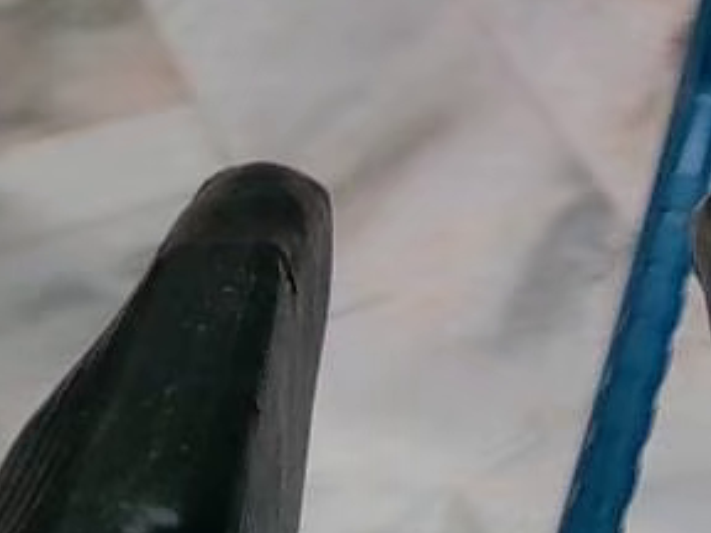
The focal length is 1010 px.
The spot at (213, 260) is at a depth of 3 inches.
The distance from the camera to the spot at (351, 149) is 40 inches.
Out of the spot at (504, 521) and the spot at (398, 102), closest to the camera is the spot at (504, 521).
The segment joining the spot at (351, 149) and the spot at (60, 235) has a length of 12 inches.
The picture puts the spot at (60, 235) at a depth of 39 inches.
